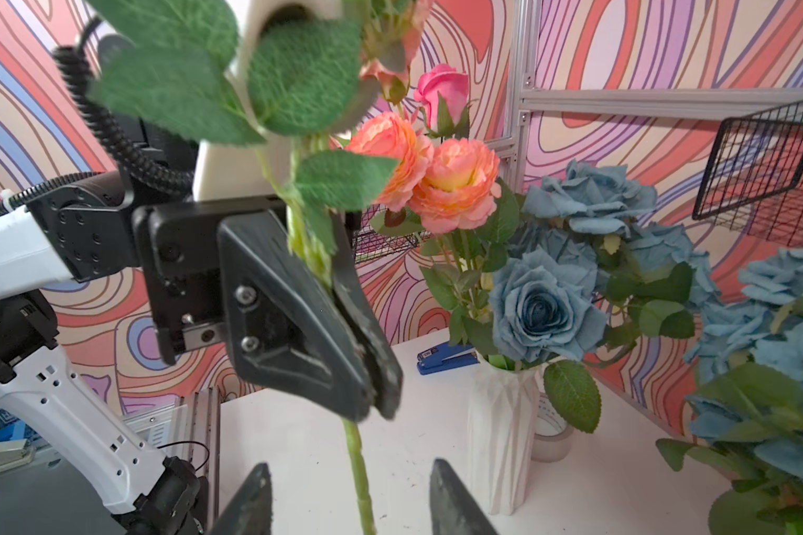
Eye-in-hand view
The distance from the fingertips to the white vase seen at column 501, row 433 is 0.404 metres.
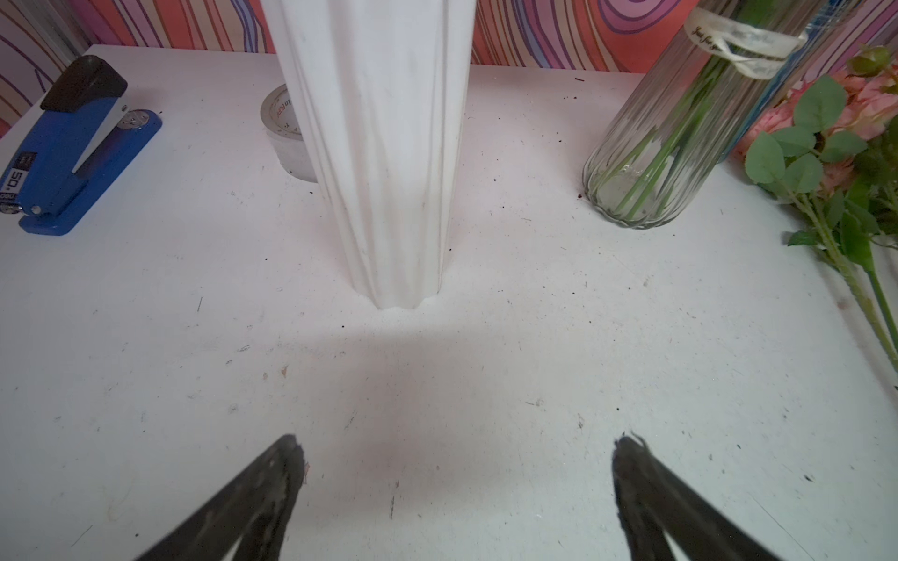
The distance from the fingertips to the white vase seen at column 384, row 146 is 0.108 metres.
